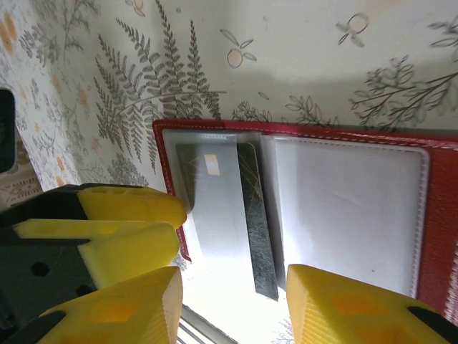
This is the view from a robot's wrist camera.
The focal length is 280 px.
**Question:** What's the camera's distance to the red cover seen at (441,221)?
**Answer:** 3.3 inches.

**Question:** side-to-side offset of the red cover from fingertips
**Answer:** Right by 2.4 inches.

**Question:** In the hand cam, gripper up or down to aim squarely at the red cover?
**Answer:** Up.

